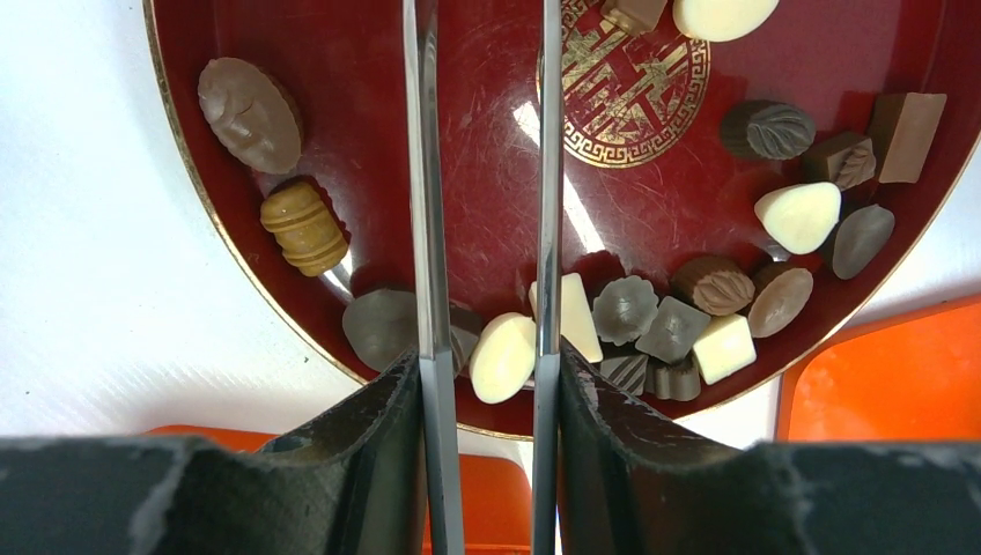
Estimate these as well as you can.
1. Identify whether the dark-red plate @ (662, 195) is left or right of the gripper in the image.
Right.
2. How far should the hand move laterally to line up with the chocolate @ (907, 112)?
16.9 centimeters right.
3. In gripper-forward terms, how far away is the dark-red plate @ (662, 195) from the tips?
7.8 centimeters.
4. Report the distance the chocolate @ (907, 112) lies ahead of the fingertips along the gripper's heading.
9.8 centimeters.
